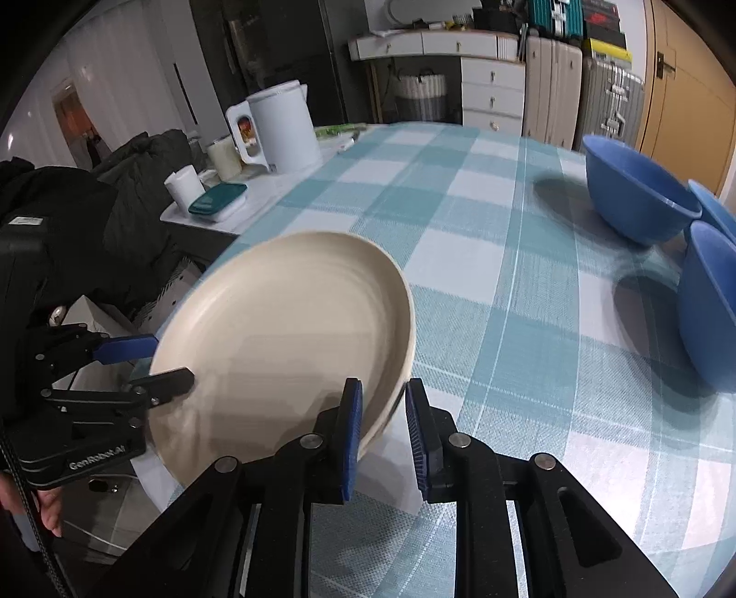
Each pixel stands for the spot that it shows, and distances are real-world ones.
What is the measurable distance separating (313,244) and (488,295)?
13.9cm

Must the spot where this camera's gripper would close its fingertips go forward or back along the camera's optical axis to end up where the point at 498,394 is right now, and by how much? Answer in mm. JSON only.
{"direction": "forward", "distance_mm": 30}

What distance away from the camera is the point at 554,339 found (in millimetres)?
175

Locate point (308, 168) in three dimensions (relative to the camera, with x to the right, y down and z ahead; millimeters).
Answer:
(-170, -357, 586)

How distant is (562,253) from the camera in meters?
0.221

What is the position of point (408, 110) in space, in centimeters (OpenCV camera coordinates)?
(16.5, -123.9, 133.9)

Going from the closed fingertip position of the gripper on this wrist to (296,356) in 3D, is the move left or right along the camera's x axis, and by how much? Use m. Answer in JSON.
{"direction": "left", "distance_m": 0.055}

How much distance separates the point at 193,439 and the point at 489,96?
170.7 centimetres

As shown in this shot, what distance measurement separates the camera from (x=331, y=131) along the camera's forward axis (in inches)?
27.96

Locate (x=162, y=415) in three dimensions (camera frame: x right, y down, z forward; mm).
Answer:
(-147, 65, 140)

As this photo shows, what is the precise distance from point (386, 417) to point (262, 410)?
0.080 metres

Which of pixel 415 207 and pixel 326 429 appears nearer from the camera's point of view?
pixel 326 429

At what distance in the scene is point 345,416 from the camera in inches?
3.70

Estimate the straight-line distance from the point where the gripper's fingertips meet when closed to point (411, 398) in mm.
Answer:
26

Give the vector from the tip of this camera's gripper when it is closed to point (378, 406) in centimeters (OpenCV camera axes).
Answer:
(-0.2, 0.8, 1.1)

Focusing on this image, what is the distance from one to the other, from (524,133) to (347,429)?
1.685 m

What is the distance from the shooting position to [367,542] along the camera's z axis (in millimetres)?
118

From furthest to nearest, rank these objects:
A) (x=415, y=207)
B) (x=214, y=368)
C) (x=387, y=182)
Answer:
(x=387, y=182) → (x=415, y=207) → (x=214, y=368)

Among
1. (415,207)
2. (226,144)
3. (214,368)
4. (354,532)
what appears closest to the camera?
(354,532)

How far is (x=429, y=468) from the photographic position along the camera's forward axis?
0.239 feet

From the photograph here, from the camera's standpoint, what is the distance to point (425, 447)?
7.8cm

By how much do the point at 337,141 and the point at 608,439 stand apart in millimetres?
844

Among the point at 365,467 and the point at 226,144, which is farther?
the point at 226,144

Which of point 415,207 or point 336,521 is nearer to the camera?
point 336,521

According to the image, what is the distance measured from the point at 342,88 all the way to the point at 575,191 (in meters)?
1.719

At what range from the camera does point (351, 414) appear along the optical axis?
0.311 ft

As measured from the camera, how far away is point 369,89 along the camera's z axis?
4.736 ft
